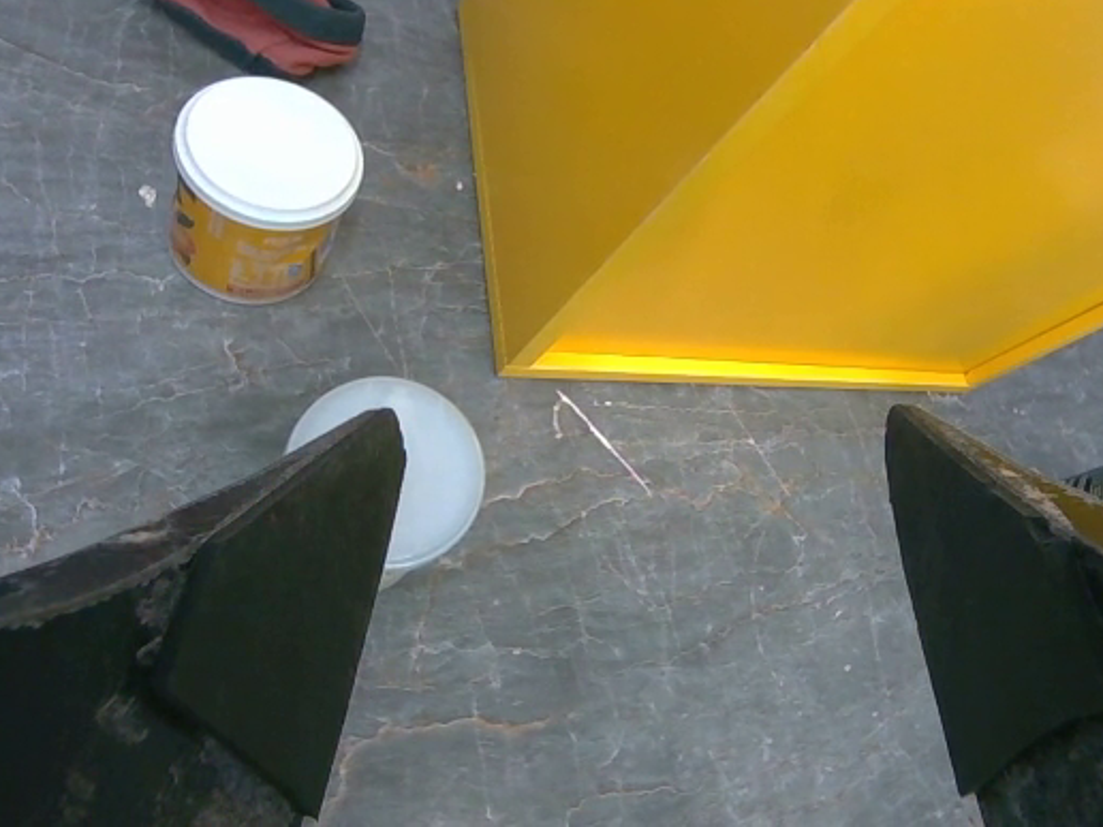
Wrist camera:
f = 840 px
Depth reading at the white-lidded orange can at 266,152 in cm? 31.0 centimeters
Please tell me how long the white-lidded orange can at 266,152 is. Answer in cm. 9.2 centimeters
